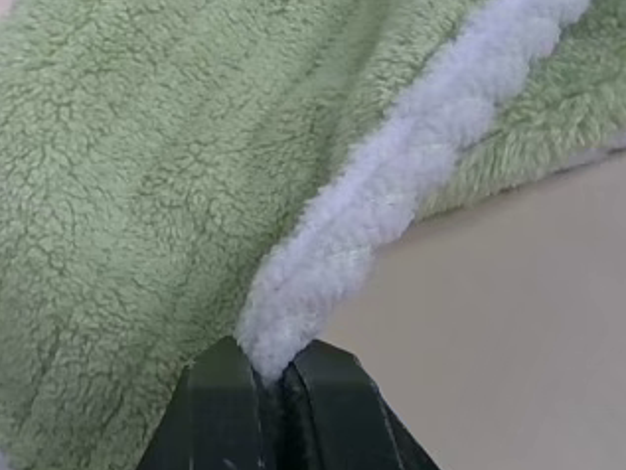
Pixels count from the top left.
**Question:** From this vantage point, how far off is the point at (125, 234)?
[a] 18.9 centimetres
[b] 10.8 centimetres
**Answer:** [b]

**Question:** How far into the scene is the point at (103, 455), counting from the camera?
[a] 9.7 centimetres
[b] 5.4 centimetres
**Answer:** [a]

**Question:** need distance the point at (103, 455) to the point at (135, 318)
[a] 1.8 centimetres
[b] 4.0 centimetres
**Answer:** [a]

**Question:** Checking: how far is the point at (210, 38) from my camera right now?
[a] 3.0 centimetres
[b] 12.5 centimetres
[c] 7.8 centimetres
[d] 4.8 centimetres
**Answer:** [b]

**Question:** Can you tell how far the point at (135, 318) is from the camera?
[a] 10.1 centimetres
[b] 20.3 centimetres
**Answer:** [a]

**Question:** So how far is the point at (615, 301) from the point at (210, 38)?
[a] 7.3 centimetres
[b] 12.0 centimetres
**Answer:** [a]

